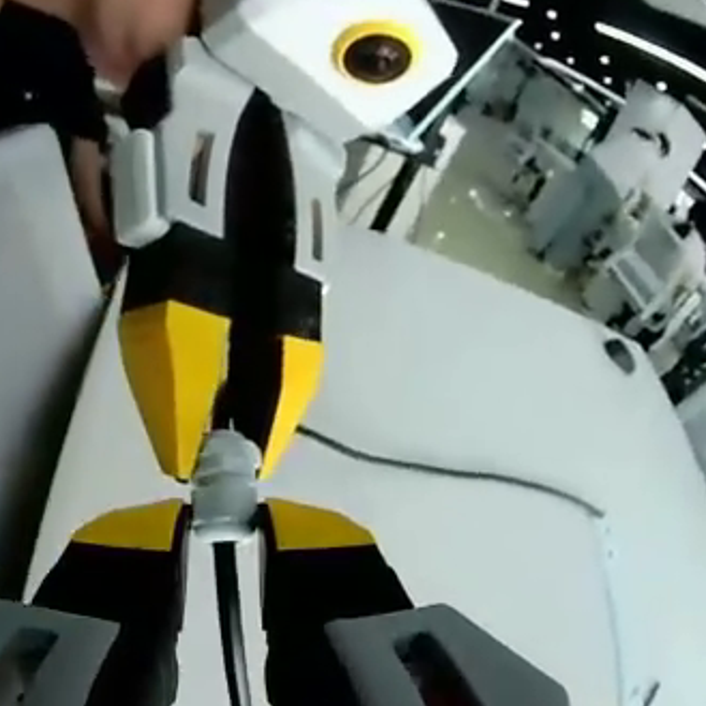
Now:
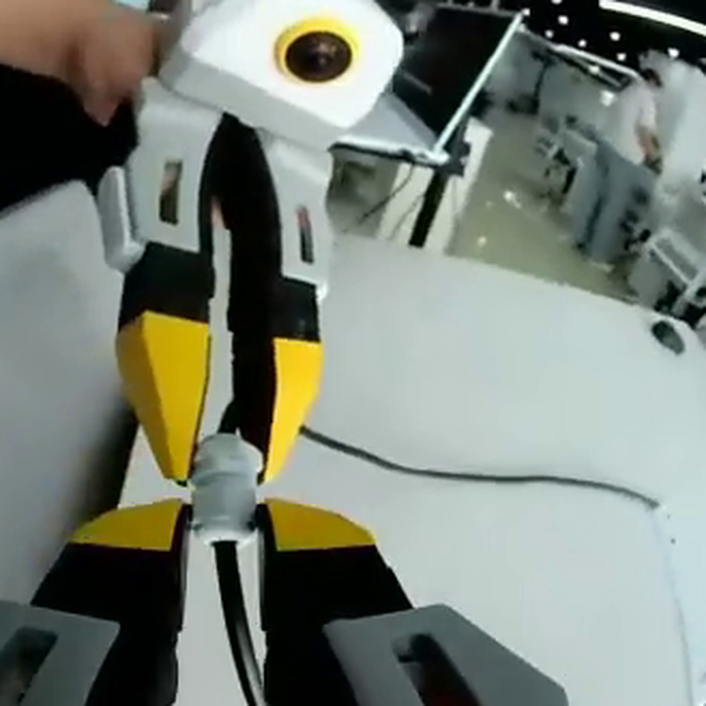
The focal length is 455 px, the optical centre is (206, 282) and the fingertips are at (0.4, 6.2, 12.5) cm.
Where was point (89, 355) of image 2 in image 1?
[41, 308]
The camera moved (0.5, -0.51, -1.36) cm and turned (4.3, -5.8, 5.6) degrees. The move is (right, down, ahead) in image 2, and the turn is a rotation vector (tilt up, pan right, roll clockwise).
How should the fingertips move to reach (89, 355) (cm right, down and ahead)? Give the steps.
Same point in image 1: (41, 308)
Lens distortion: small
With the camera's turn undone = (41, 308) rotated by (-4.3, 5.8, -5.6) degrees = (95, 355)
Parallax in x = 95 - 89 = 6 px, too small to triangulate
Depth ≈ 35.3 cm
Right of the camera ≈ -9.4 cm
Down from the camera ≈ 5.8 cm
Offset = (right, down, depth) - fingertips = (-9.4, 5.8, 35.3) - (0.4, 6.2, 12.5) = (-9.8, -0.4, 22.8) cm
Between the fingers? no
